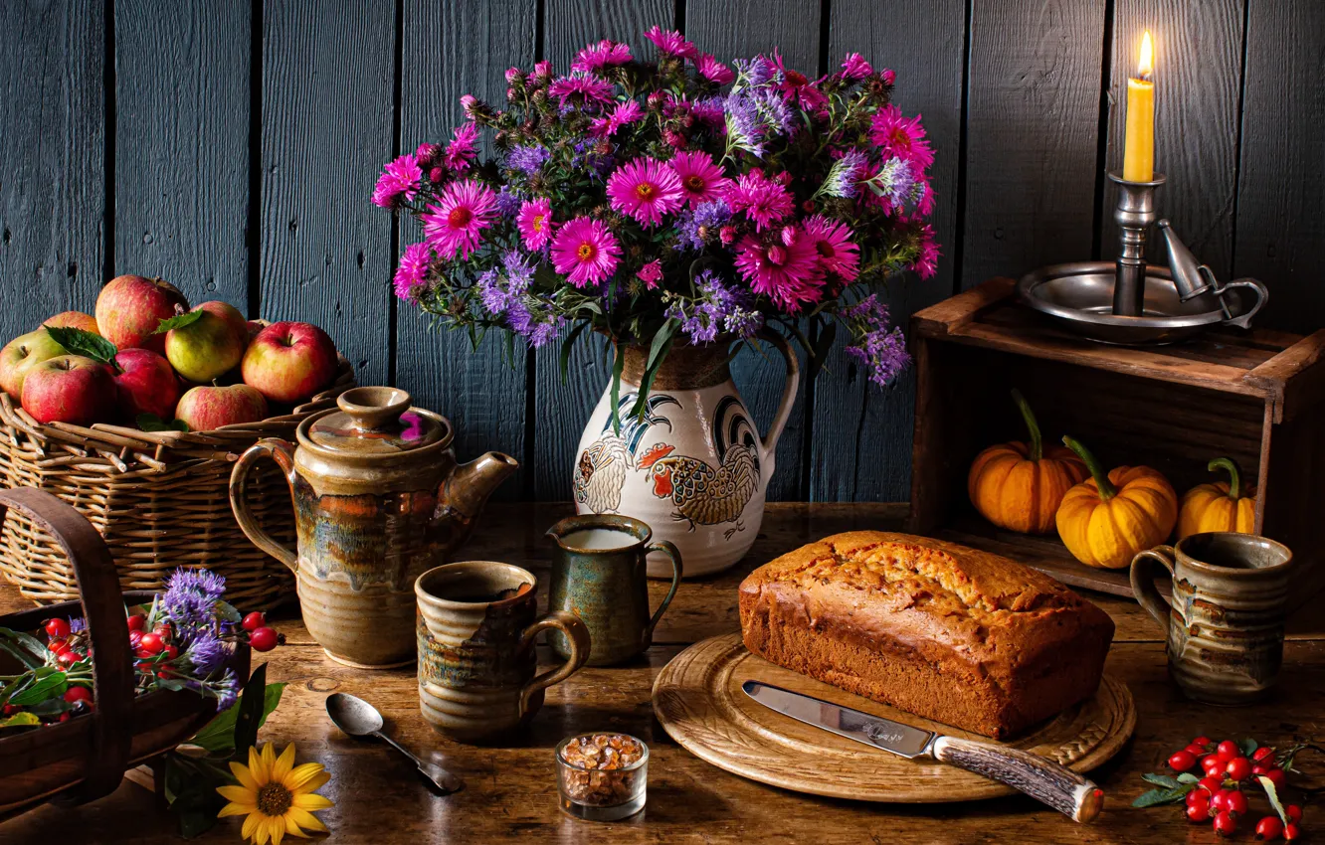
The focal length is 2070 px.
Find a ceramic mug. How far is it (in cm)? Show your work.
Position in the image: (485, 648)
Edges: (483, 741), (486, 561)
Apparent size = √((486 - 483)² + (741 - 561)²) = 180 px
True size ≈ 9.8 cm
Distance from the camera = focal length × true size / apparent size = 2070 × 9.8 / 180 = 112.7 cm
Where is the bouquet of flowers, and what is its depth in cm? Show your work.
Position in the image: (670, 206)
Edges: (380, 206), (933, 198)
Apparent size = √((933 - 380)² + (206 - 198)²) = 553 px
True size ≈ 33.6 cm
Distance from the camera = focal length × true size / apparent size = 2070 × 33.6 / 553 = 125.8 cm
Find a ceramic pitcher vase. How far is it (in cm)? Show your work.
Position in the image: (682, 455)
Edges: (666, 575), (698, 347)
Apparent size = √((698 - 666)² + (575 - 347)²) = 230 px
True size ≈ 14.7 cm
Distance from the camera = focal length × true size / apparent size = 2070 × 14.7 / 230 = 132.3 cm
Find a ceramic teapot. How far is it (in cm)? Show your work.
Position in the image: (368, 517)
Edges: (342, 662), (395, 390)
Apparent size = √((395 - 342)² + (662 - 390)²) = 277 px
True size ≈ 16.0 cm
Distance from the camera = focal length × true size / apparent size = 2070 × 16.0 / 277 = 119.6 cm
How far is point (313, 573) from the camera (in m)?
1.201
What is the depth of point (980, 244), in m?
1.482
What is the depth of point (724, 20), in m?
1.438
